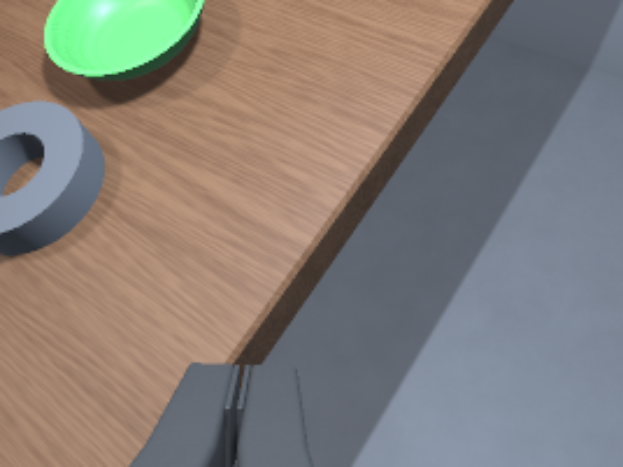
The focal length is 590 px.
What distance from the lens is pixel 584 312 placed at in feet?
3.05

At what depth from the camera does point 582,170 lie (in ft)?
3.37

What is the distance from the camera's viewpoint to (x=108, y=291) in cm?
23.1

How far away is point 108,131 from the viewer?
268mm

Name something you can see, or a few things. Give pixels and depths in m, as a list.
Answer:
- bowl (126,17): 0.295 m

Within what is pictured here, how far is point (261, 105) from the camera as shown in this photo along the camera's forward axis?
0.26 m
